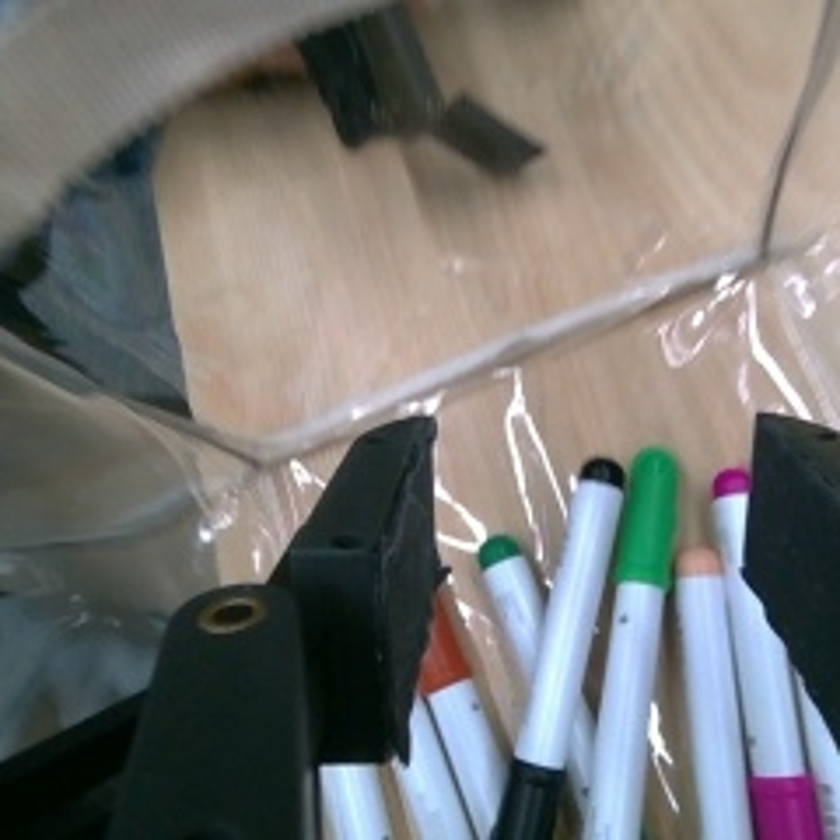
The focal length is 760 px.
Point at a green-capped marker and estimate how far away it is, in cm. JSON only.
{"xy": [649, 519], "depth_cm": 23.3}
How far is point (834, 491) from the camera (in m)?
0.082
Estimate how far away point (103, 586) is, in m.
0.277
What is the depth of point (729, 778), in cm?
20.9
